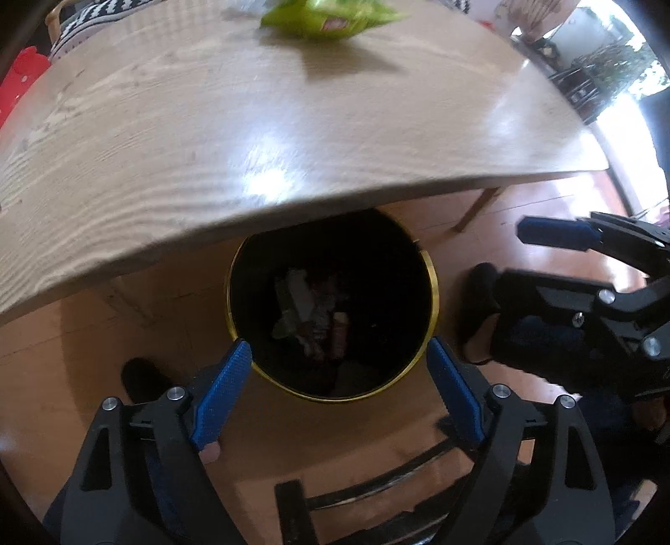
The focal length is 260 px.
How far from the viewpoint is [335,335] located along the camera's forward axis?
46.5cm

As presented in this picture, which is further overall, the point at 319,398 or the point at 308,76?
the point at 319,398

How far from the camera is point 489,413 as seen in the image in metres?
0.06

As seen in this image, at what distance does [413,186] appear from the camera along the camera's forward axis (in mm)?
110

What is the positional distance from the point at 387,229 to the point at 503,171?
0.21 metres

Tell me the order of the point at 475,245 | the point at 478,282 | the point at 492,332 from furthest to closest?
1. the point at 475,245
2. the point at 478,282
3. the point at 492,332

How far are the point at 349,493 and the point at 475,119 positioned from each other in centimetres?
57.2

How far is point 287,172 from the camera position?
9.6 centimetres

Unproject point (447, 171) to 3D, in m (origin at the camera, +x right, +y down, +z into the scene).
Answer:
(0.056, -0.051, 0.115)

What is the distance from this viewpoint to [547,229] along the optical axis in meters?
0.12

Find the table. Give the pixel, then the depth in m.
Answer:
(167, 146), 0.090 m

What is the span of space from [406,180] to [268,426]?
19.99 inches

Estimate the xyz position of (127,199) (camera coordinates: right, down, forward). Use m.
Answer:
(-0.089, -0.031, 0.080)

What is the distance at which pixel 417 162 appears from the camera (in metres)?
0.11

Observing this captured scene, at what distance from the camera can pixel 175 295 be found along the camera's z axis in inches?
18.40

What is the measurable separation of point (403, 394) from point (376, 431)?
0.333 feet

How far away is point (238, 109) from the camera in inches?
4.03
